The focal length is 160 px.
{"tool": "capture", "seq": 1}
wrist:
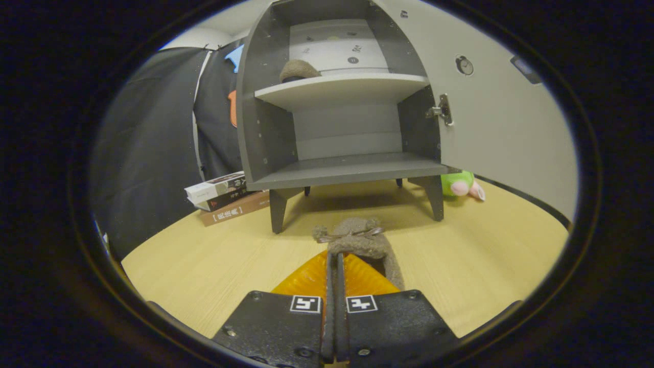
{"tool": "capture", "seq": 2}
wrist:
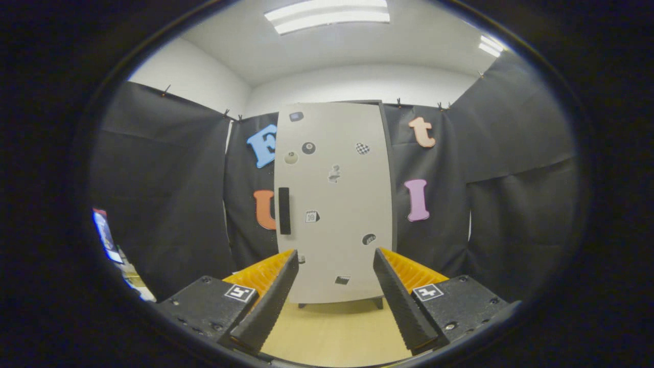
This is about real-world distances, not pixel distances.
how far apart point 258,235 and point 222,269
roughly 46.1 cm

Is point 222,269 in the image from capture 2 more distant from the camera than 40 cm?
yes

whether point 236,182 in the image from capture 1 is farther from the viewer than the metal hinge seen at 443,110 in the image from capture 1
yes

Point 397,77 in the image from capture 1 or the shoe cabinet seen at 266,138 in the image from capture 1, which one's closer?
point 397,77 in the image from capture 1

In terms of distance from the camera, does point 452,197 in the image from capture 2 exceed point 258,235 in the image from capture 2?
no

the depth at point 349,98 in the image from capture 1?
roughly 37.0 cm

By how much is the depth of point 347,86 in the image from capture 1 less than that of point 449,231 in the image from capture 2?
57.1 cm

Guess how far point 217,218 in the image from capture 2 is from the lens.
roughly 96.5 cm

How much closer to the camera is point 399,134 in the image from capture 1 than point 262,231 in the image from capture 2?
57.3 cm

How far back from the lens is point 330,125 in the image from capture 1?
roughly 49.3 cm

